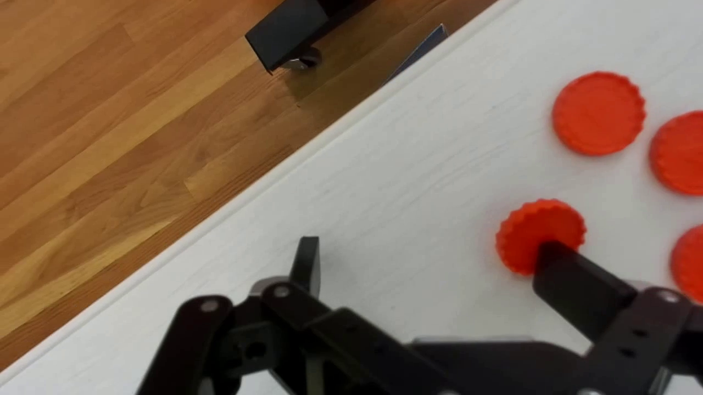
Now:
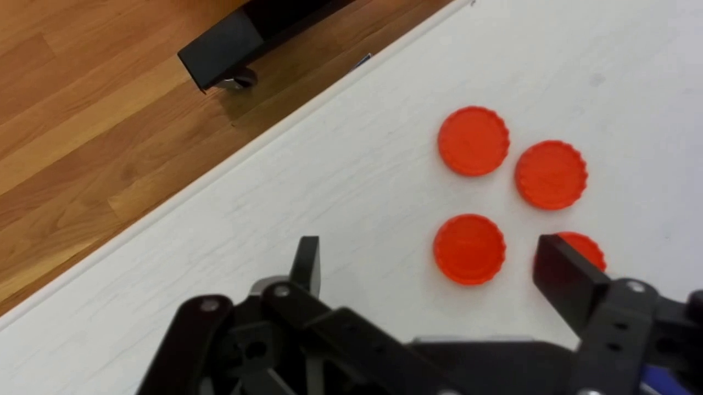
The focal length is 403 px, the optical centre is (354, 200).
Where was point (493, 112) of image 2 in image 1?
[625, 77]
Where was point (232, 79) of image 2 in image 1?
[297, 59]
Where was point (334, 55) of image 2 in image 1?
[400, 28]
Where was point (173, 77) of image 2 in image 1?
[241, 59]
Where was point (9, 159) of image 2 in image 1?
[98, 143]
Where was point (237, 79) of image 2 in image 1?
[302, 58]
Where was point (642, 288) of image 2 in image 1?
on the gripper
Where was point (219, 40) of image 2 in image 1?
[285, 19]
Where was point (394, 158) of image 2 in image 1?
[500, 136]
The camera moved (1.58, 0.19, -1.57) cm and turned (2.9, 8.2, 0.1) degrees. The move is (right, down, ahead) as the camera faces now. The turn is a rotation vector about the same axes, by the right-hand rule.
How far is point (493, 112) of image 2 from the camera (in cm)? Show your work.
Same point in image 1: (625, 77)
Lens distortion: small
Without the rotation = (625, 77) rotated by (-2.9, -8.2, -0.1) degrees = (545, 107)
Shift in x = 545 − 493 = 52 px
Pixels from centre = 545 − 354 = 191 px
Depth = (focal length × move right − pixels from centre × move ahead) / shift = (403 × 1.58 − 191 × (-1.57)) / 52 = (636.74 − (-299.87)) / 52 = 936.61 / 52 = 18.0 cm
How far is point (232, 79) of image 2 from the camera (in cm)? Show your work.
Same point in image 1: (297, 59)
Lens distortion: small
Without the rotation = (297, 59) rotated by (-2.9, -8.2, -0.1) degrees = (238, 78)
Shift in x = 238 − 232 = 6 px, too small to triangulate
Estimated depth ≈ 70.9 cm
